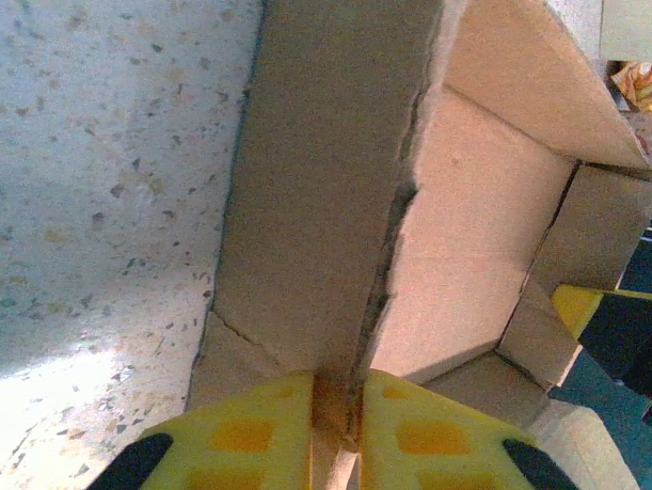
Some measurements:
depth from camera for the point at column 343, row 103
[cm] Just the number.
8.5
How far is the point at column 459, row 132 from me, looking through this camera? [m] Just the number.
0.176
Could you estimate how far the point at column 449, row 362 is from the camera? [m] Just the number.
0.265
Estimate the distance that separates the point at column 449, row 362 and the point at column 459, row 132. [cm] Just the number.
15.3
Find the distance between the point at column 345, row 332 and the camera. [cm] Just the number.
8.6
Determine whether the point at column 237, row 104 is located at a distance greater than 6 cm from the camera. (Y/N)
Y
